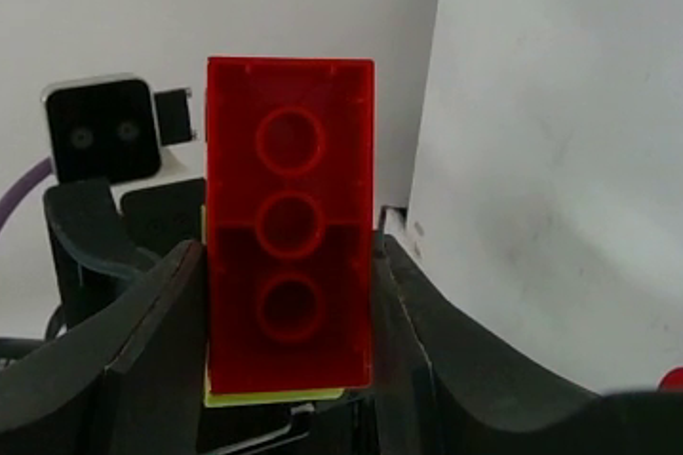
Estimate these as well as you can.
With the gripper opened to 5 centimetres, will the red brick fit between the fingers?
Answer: Yes
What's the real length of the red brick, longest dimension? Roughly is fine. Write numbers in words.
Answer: Six centimetres
